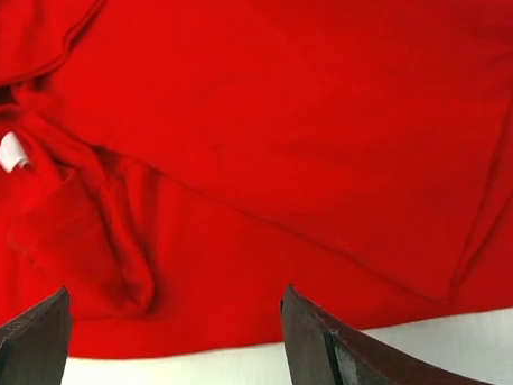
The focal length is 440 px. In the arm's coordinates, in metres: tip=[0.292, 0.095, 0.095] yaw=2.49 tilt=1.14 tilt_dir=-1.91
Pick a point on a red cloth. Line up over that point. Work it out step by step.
Red cloth: pixel (236, 136)
Where the gripper would land: (266, 307)
Gap right in the picture ≈ -0.011 m
Gap up in the picture ≈ 0.087 m
Picture right, in the arm's axes = (cos(yaw), sin(yaw)) = (cos(2.49), sin(2.49)) = (-0.795, 0.606)
Picture up, in the arm's axes = (-sin(yaw), cos(yaw)) = (-0.606, -0.795)
Move = gap right · picture right + gap up · picture up = -0.011 · (-0.795, 0.606) + 0.087 · (-0.606, -0.795) = (-0.044, -0.076) m
Target = tip + move = (0.292, 0.095) + (-0.044, -0.076) = (0.248, 0.019) m
Distance to move = √((-0.044)² + (-0.076)²) = 0.088 m
Lined up to begin with (within 0.02 m)? 0.088 ≥ 0.02, so no
